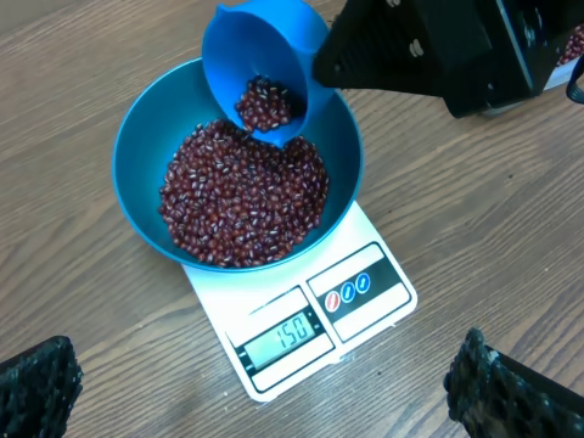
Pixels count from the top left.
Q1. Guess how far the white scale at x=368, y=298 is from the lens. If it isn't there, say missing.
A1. 31.5 cm

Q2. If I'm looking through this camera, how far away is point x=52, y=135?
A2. 38.0 cm

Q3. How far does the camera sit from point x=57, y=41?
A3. 42.4 cm

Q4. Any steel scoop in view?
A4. no

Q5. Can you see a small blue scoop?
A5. yes

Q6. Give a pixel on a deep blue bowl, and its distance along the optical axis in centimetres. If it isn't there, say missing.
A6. x=138, y=134, 28.0 cm

